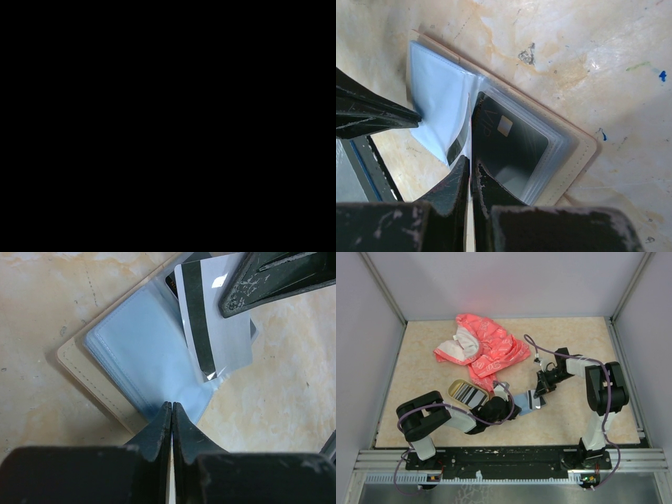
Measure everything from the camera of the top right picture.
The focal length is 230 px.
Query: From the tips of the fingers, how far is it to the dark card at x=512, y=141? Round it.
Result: 3 centimeters
